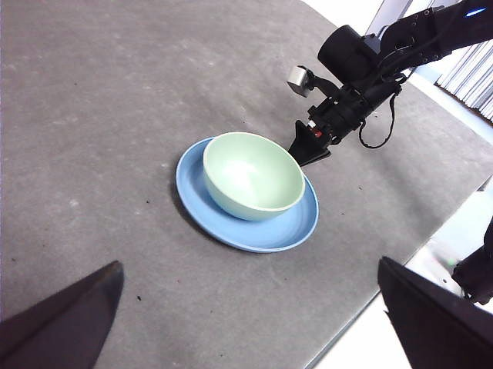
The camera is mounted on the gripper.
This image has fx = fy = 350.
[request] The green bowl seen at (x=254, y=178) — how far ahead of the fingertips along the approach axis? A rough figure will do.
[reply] Roughly 0.37 metres.
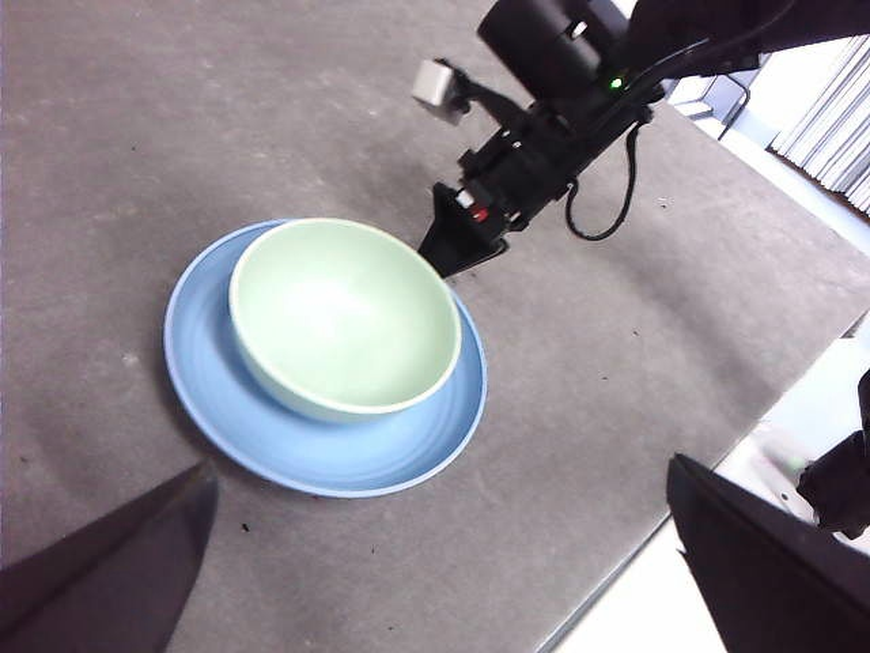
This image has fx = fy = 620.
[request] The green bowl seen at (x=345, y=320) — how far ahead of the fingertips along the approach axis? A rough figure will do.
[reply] Roughly 0.30 metres.
